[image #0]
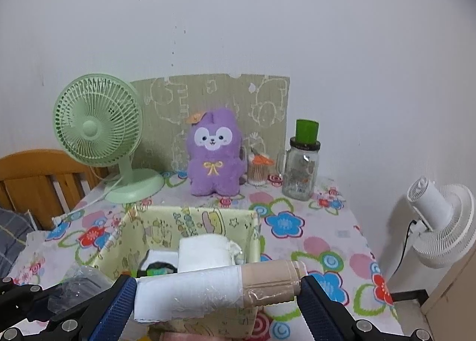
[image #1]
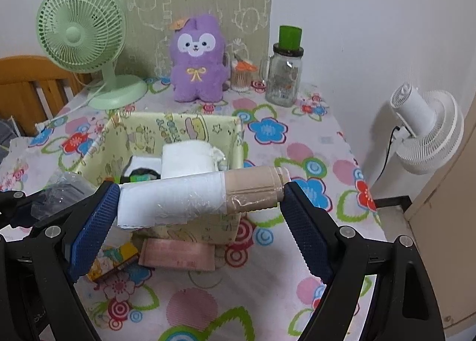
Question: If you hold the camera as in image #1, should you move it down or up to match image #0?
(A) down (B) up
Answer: (B)

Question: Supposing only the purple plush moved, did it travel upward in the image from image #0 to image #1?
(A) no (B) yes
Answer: (B)

